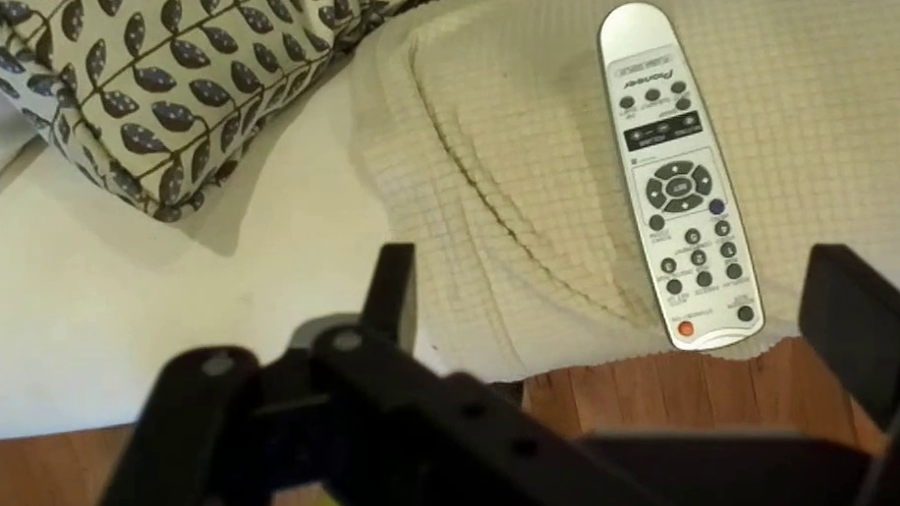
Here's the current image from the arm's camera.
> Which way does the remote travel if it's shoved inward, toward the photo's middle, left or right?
left
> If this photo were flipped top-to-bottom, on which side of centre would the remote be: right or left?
right
